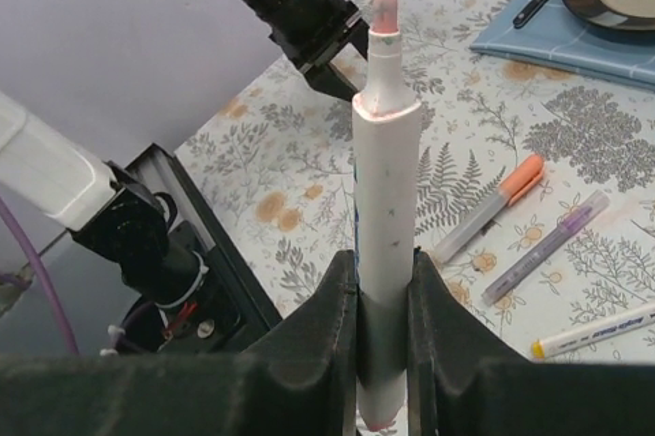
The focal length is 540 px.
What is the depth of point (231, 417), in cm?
3.7
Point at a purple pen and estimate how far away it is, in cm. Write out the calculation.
Pixel: (577, 220)
Endpoints: (484, 301), (605, 195)
Size in the image = √((605 - 484)² + (301 - 195)²) = 161 px
Actual size ≈ 11.9 cm
Distance = focal length × actual size / size in the image = 540 × 11.9 / 161 = 39.9 cm
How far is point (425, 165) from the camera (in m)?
0.515
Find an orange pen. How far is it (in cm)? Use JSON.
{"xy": [526, 176], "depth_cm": 43.0}
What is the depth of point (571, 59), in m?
0.489
